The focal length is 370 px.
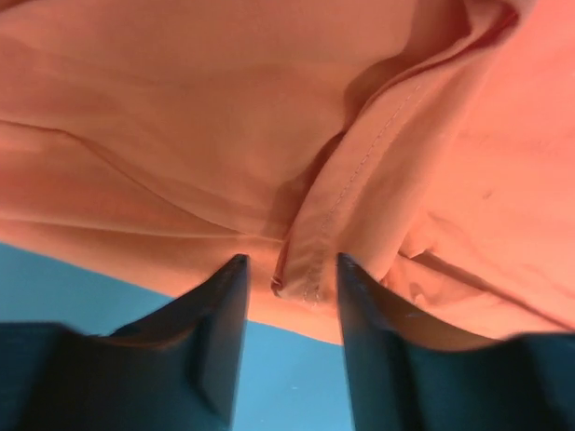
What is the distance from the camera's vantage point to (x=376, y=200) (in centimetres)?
13.7

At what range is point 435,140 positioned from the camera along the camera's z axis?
0.125 metres

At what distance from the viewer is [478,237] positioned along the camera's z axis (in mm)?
189

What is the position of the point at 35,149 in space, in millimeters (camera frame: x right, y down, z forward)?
(-78, -21, 112)

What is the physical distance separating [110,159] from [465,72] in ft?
0.392

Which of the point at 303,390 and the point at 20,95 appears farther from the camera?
the point at 303,390

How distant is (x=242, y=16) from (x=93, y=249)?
0.322ft

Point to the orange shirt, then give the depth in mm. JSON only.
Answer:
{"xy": [266, 131], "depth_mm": 126}

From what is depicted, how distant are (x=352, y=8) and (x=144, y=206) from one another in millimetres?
94

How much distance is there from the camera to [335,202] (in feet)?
0.449

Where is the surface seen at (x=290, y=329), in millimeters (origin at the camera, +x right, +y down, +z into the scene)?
(2, 63, 202)

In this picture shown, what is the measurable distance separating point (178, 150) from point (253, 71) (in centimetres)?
3.8

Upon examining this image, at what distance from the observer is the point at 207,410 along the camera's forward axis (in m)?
0.077

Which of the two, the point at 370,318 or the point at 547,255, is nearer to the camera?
the point at 370,318

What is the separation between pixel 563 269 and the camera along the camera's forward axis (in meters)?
0.225

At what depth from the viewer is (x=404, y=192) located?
0.134m

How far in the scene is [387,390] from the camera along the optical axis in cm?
6.4

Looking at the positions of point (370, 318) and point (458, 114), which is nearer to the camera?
point (370, 318)
